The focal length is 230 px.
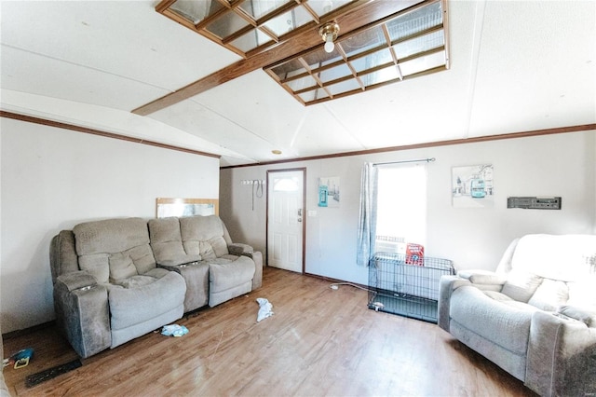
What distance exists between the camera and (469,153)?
303 cm

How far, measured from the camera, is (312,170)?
4277mm

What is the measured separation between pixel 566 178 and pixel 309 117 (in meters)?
2.90

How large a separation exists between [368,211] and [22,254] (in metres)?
4.15

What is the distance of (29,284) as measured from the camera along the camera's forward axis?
8.14 feet

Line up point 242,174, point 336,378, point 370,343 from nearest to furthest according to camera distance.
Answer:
point 336,378 < point 370,343 < point 242,174

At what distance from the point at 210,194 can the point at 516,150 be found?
4612mm

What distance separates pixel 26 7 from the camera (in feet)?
4.35

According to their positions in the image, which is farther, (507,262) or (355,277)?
(355,277)

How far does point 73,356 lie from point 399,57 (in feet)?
12.2

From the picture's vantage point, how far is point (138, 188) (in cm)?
340

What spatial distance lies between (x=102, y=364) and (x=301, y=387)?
168 centimetres

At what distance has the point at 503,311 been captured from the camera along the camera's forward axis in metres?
1.83

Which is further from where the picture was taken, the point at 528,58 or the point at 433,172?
the point at 433,172

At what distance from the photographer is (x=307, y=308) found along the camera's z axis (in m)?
2.98

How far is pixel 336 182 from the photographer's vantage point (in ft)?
13.2

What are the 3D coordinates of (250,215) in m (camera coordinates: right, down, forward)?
(-1.06, 0.38, 5.14)

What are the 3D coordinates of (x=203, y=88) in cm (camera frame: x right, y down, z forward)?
(-91, -107, 225)

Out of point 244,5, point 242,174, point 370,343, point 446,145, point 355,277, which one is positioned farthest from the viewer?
point 242,174

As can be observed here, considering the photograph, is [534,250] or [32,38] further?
[534,250]

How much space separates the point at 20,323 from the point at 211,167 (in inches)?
120

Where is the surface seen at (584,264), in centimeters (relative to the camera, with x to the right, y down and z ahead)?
(249, 57, 202)

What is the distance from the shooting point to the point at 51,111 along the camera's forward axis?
8.20 ft
